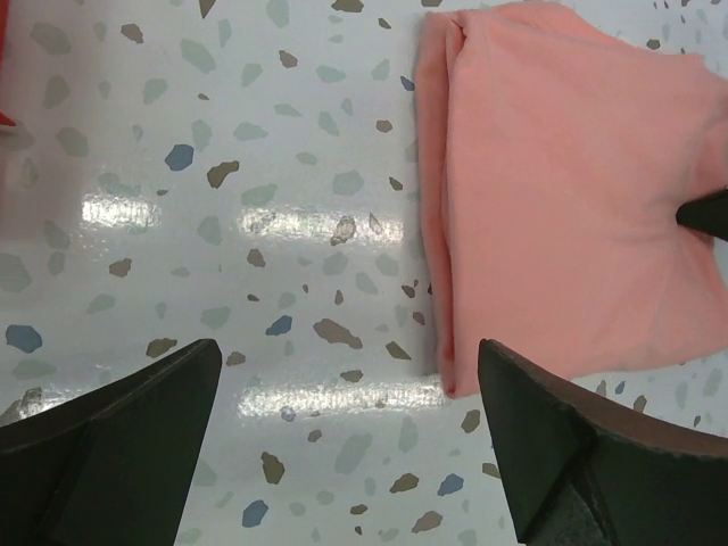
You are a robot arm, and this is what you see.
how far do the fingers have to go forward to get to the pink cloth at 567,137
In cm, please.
18.7 cm
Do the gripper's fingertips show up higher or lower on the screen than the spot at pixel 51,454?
higher
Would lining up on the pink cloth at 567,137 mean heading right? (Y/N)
Y
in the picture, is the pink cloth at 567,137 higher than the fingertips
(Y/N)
Y
